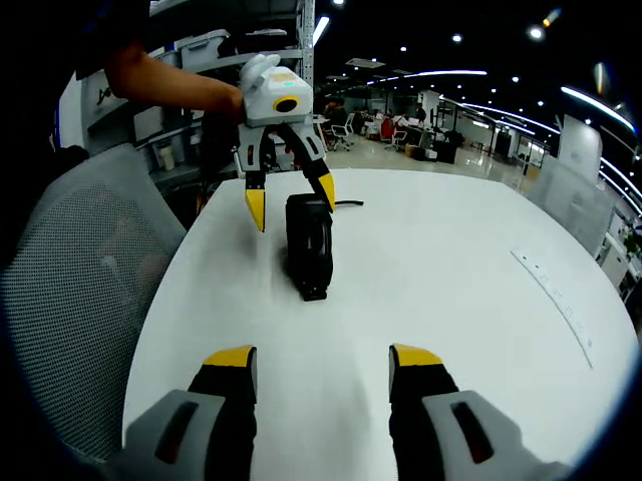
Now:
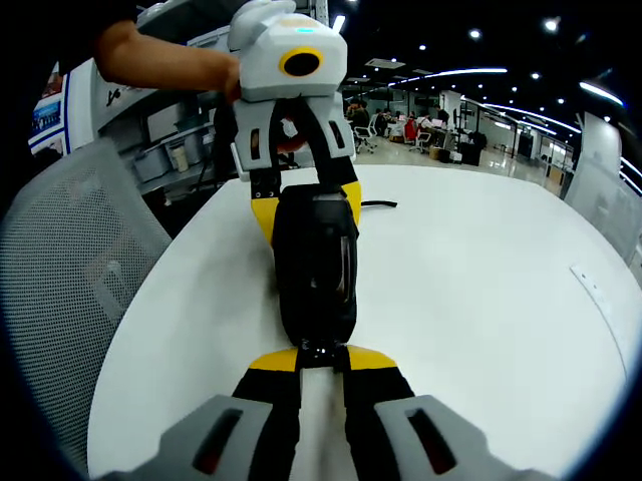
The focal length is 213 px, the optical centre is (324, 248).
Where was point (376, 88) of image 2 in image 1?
[355, 86]
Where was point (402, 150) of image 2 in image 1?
[378, 148]
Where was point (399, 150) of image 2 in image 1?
[375, 148]
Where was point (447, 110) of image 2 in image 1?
[425, 109]
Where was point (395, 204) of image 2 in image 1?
[363, 203]
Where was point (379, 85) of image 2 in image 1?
[358, 83]
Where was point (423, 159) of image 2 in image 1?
[399, 157]
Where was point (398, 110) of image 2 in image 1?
[376, 108]
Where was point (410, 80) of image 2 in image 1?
[389, 79]
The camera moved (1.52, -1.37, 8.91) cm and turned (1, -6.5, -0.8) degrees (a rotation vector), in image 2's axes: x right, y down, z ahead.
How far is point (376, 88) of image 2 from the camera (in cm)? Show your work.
Match in image 1: (355, 86)
Lens distortion: too large to triangulate
Depth by eye ≈ 460.2 cm
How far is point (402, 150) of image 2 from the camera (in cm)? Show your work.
Match in image 1: (378, 148)
Lens distortion: too large to triangulate
Depth by eye ≈ 417.9 cm
